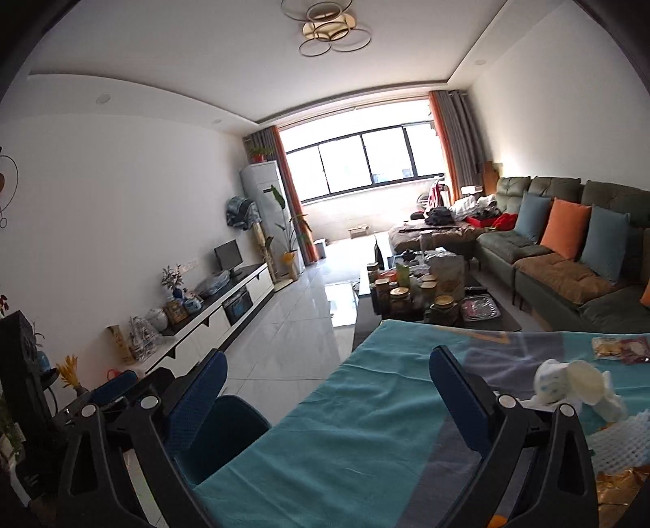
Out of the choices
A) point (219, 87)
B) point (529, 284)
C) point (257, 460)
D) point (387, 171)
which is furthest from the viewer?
point (387, 171)

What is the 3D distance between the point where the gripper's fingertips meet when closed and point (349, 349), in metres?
1.584

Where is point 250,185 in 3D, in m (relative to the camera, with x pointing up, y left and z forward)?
(1.361, 1.097, 3.239)

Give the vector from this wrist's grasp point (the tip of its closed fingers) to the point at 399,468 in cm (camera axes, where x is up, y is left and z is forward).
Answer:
(-15.4, -7.2, 6.5)

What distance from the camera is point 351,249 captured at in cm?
427.6

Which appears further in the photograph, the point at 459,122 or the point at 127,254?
the point at 459,122

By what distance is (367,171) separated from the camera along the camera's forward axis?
4.727 meters

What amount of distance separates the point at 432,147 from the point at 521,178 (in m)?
2.884

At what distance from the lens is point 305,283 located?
10.565ft

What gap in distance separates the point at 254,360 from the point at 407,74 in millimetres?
3664

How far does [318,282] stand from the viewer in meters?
3.103

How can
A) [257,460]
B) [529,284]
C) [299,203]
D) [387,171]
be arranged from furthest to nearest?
1. [387,171]
2. [299,203]
3. [529,284]
4. [257,460]

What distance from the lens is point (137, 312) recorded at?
1483 millimetres

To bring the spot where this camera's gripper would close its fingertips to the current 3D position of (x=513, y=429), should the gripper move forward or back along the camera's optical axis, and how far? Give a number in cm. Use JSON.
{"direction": "back", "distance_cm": 8.2}

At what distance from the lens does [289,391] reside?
1.350 m

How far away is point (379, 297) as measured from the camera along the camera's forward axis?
115.1 cm

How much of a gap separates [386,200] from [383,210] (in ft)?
0.719

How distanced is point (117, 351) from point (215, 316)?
90.6 cm

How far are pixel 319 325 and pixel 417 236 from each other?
123.1 centimetres

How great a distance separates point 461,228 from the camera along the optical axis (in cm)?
228.7

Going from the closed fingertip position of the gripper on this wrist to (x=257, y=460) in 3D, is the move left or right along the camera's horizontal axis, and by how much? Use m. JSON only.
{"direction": "left", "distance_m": 0.085}

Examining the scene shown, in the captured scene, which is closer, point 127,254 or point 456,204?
point 127,254

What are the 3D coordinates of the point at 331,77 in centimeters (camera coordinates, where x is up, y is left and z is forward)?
(237.0, -4.9, 218.3)

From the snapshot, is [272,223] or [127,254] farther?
[272,223]

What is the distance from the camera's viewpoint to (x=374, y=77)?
2.328m

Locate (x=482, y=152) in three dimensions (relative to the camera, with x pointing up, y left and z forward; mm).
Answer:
(1931, -2321, 2840)

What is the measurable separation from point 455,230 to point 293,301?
188.6cm
